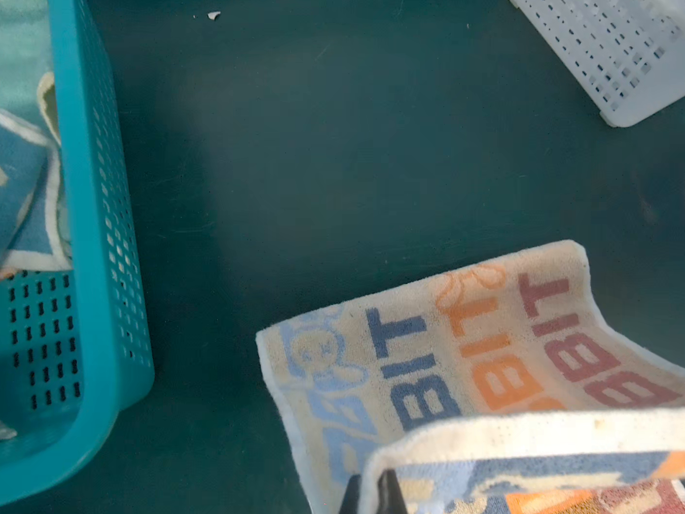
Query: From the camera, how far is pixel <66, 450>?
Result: Roughly 12.7 centimetres from the viewpoint.
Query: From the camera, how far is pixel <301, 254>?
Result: Roughly 26.3 centimetres from the viewpoint.
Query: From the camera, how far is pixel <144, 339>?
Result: Roughly 22.1 centimetres from the viewpoint.
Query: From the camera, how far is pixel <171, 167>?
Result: Roughly 28.5 centimetres from the viewpoint.
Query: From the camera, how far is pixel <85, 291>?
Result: Roughly 14.6 centimetres from the viewpoint.
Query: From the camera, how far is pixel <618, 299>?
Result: Roughly 25.4 centimetres from the viewpoint.
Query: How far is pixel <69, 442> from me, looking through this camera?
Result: Roughly 12.8 centimetres.
